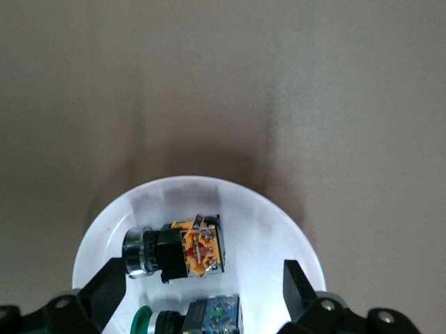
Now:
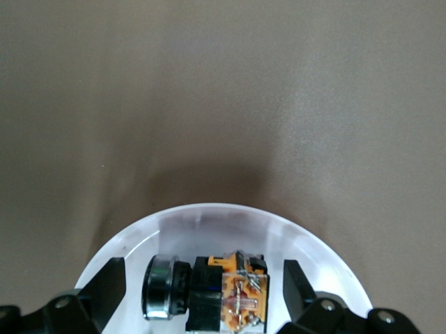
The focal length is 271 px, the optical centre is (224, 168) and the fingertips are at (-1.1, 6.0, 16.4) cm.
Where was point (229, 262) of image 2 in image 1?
[188, 223]
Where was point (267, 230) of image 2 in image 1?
[218, 193]
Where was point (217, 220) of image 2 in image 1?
[176, 192]
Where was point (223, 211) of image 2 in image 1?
[179, 183]
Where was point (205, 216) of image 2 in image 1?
[167, 190]
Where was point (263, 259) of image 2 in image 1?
[219, 217]
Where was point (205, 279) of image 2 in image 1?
[170, 238]
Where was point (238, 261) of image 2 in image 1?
[196, 221]
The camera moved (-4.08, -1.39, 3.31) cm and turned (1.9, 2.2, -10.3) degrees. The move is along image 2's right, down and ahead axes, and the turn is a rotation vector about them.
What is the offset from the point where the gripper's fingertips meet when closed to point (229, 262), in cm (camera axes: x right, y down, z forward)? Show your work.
Same point in image 1: (188, 223)
Lens distortion: small
Corrected for the turn = (188, 223) rotated by (-1.9, -2.2, 10.3) degrees = (167, 224)
Shift in x = 167 - 229 = -62 px
Pixels from centre = 167 - 224 = -57 px
Depth = (focal length * move right - pixels from centre * move ahead) / shift = (271 * (-4.08) - (-57) * 3.31) / (-62) = (-1105.68 - (-188.67)) / (-62) = -917.01 / (-62) = 14.8 cm
Right of the camera = (x - centre x) * depth / focal length = (229 - 224) * 14.8 / 271 = 0.3 cm
Down from the camera = (y - centre y) * depth / focal length = (262 - 168) * 14.8 / 271 = 5.1 cm
From the fingertips = (right, down, depth) - fingertips = (0.3, 5.1, 14.8) - (-1.1, 6.0, 16.4) = (1.4, -0.9, -1.6) cm
Is that point where the fingertips would close? yes
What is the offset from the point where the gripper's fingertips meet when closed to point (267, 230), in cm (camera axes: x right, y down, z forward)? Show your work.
Same point in image 1: (218, 193)
Lens distortion: small
Corrected for the turn = (218, 193) rotated by (-1.9, -2.2, 10.3) degrees = (202, 200)
Shift in x = 202 - 267 = -65 px
Pixels from centre = 202 - 224 = -22 px
Depth = (focal length * move right - pixels from centre * move ahead) / shift = (271 * (-4.08) - (-22) * 3.31) / (-65) = (-1105.68 - (-72.82)) / (-65) = -1032.86 / (-65) = 15.9 cm
Right of the camera = (x - centre x) * depth / focal length = (267 - 224) * 15.9 / 271 = 2.5 cm
Down from the camera = (y - centre y) * depth / focal length = (230 - 168) * 15.9 / 271 = 3.6 cm
From the fingertips = (right, down, depth) - fingertips = (2.5, 3.6, 15.9) - (-1.1, 6.0, 16.4) = (3.6, -2.4, -0.5) cm
Is that point where the fingertips would close? no
